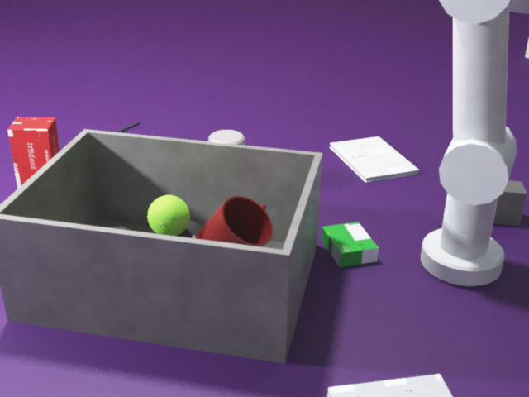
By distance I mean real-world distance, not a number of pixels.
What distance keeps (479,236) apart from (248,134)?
2.187ft

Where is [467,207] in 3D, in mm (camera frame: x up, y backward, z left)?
(-13, -1050, -303)

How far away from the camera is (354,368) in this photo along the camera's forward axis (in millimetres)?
921

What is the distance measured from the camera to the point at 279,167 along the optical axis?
44.10 inches

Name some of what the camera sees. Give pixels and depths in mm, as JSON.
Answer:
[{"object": "book", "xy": [374, 159], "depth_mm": 1461}]

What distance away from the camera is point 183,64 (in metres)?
2.024

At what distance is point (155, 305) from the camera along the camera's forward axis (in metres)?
0.927

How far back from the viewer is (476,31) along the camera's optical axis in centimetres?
93.5

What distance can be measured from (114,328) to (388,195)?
2.012ft

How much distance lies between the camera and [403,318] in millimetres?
1014

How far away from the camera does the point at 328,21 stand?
2472mm

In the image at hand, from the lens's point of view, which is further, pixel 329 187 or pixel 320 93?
pixel 320 93

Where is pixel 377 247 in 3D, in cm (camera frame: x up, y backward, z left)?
(-7.9, -113.0, -18.1)

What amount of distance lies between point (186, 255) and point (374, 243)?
38.1cm

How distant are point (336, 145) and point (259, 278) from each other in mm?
699

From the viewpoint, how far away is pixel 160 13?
8.329 ft

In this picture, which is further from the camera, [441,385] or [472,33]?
[472,33]

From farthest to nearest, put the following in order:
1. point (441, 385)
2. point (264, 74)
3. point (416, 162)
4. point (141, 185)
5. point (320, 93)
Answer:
point (264, 74) → point (320, 93) → point (416, 162) → point (141, 185) → point (441, 385)
